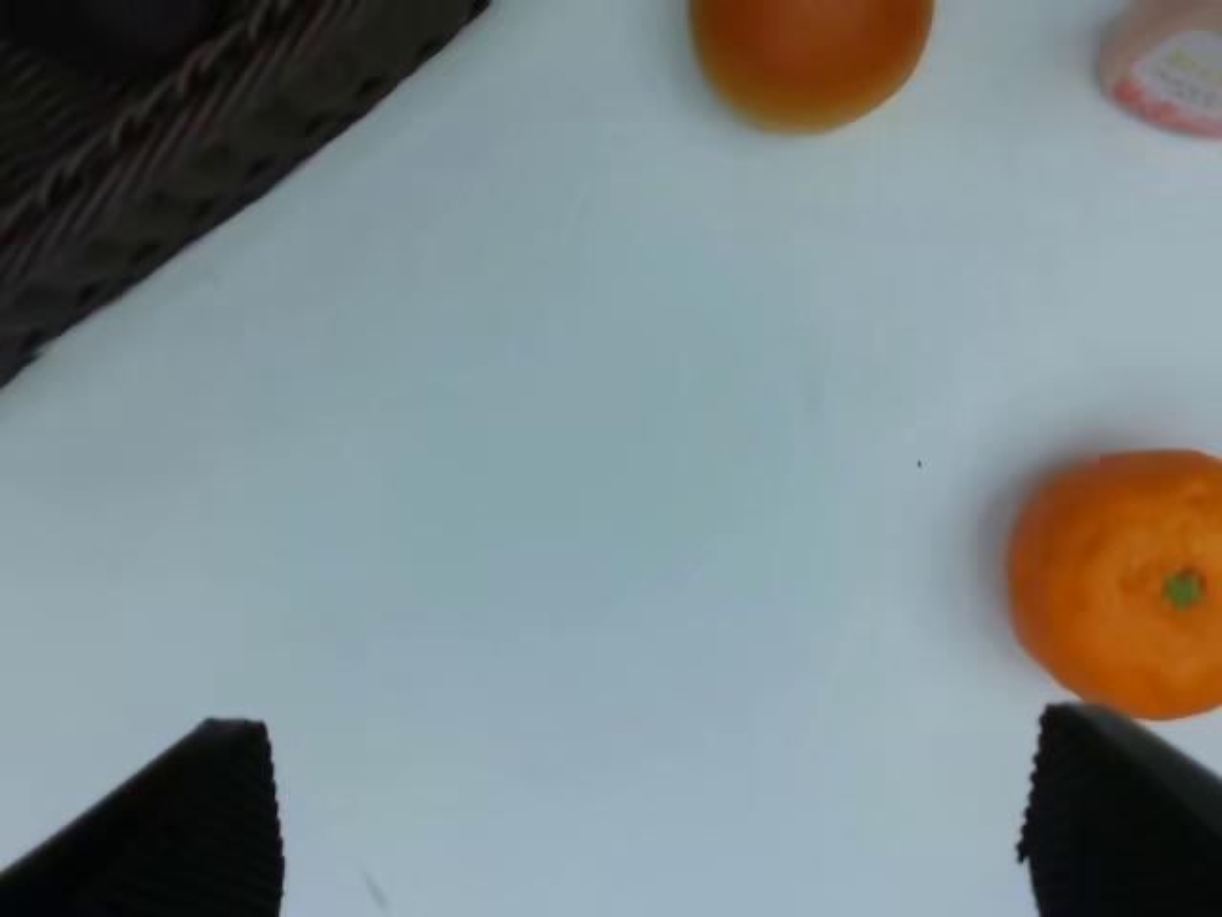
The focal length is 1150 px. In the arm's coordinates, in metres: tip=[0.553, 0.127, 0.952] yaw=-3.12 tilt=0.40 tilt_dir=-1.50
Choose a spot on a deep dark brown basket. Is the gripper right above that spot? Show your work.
Deep dark brown basket: at (121, 172)
Going straight down, the gripper lands at: (645, 563)
Offset right in the picture ~ -0.109 m
Offset up in the picture ~ 0.092 m
Picture right, in the arm's axes = (cos(yaw), sin(yaw)) = (cos(-3.12), sin(-3.12)) = (-1.000, -0.022)
Picture up, in the arm's axes = (-sin(yaw), cos(yaw)) = (0.022, -1.000)
Move = offset right * picture right + offset up * picture up = -0.109 * (-1.000, -0.022) + 0.092 * (0.022, -1.000) = (0.111, -0.090) m
Target = tip + move = (0.553, 0.127) + (0.111, -0.090) = (0.664, 0.037) m
Distance to move = sqrt(0.111**2 + (-0.090)**2) = 0.143 m
Lined up (within 0.02 m)? 0.143 >= 0.02, so no
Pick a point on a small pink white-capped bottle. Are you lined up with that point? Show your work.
Small pink white-capped bottle: at (1159, 71)
Going straight down, the gripper lands at: (645, 563)
Offset right in the picture ~ 0.133 m
Offset up in the picture ~ 0.128 m
Picture right, in the arm's axes = (cos(yaw), sin(yaw)) = (cos(-3.12), sin(-3.12)) = (-1.000, -0.022)
Picture up, in the arm's axes = (-sin(yaw), cos(yaw)) = (0.022, -1.000)
Move = offset right * picture right + offset up * picture up = 0.133 * (-1.000, -0.022) + 0.128 * (0.022, -1.000) = (-0.130, -0.131) m
Target = tip + move = (0.553, 0.127) + (-0.130, -0.131) = (0.423, -0.004) m
Distance to move = sqrt((-0.130)**2 + (-0.131)**2) = 0.185 m
Lined up (within 0.02 m)? 0.185 >= 0.02, so no
